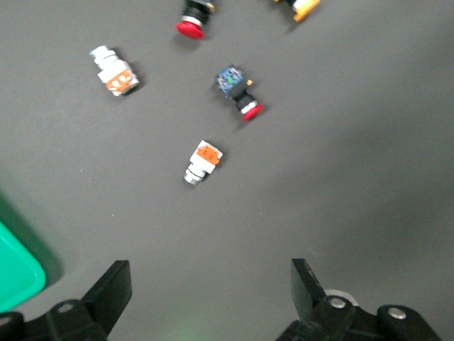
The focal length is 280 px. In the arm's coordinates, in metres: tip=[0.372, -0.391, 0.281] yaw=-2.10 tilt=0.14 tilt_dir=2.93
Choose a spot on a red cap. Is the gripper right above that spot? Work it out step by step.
Red cap: pixel (188, 28)
Going straight down, the gripper lands at: (214, 173)
Gap right in the picture ≈ -0.028 m
Gap up in the picture ≈ 0.207 m
Picture right, in the arm's axes = (cos(yaw), sin(yaw)) = (cos(-2.10), sin(-2.10)) = (-0.505, -0.863)
Picture up, in the arm's axes = (-sin(yaw), cos(yaw)) = (0.863, -0.505)
Move = gap right × picture right + gap up × picture up = -0.028 × (-0.505, -0.863) + 0.207 × (0.863, -0.505) = (0.193, -0.080) m
Goal = tip + move = (0.372, -0.391) + (0.193, -0.080) = (0.565, -0.471) m
Length of the move = √(0.193² + (-0.080)²) = 0.209 m
Lined up (within 0.02 m)? 0.209 ≥ 0.02, so no
